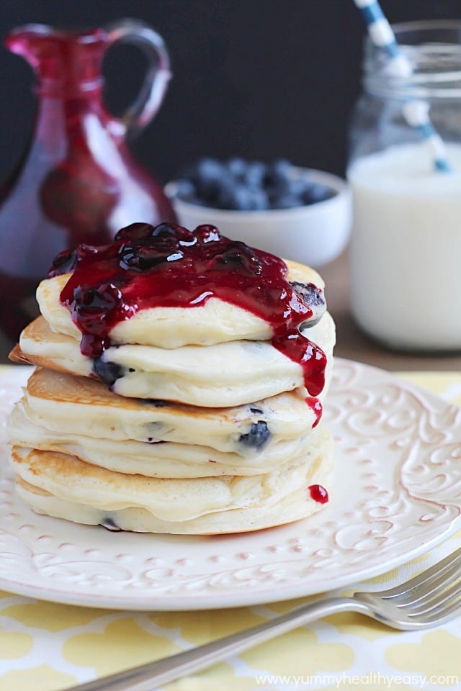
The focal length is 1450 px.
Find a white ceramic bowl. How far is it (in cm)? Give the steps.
Pixel: (283, 224)
Edges: (178, 218), (349, 225)
Size in the image = √((349 − 178)² + (225 − 218)²) = 171 px
Real size ≈ 9.1 cm
Depth = focal length × real size / size in the image = 1450 × 9.1 / 171 = 77.2 cm
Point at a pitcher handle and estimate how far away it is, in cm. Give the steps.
Pixel: (153, 72)
Edges: (138, 20), (147, 124)
Size in the image = √((147 − 138)² + (124 − 20)²) = 104 px
Real size ≈ 5.1 cm
Depth = focal length × real size / size in the image = 1450 × 5.1 / 104 = 71.1 cm
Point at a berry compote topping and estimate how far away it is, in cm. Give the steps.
Pixel: (184, 286)
Edges: (52, 264), (312, 309)
Size in the image = √((312 − 52)² + (309 − 264)²) = 264 px
Real size ≈ 9.2 cm
Depth = focal length × real size / size in the image = 1450 × 9.2 / 264 = 50.5 cm
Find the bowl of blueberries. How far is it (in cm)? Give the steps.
Pixel: (267, 206)
Edges: (168, 183), (349, 225)
Size in the image = √((349 − 168)² + (225 − 183)²) = 186 px
Real size ≈ 10.1 cm
Depth = focal length × real size / size in the image = 1450 × 10.1 / 186 = 78.7 cm
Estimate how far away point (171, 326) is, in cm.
49.2
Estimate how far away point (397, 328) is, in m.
0.709
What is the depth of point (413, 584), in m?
0.490
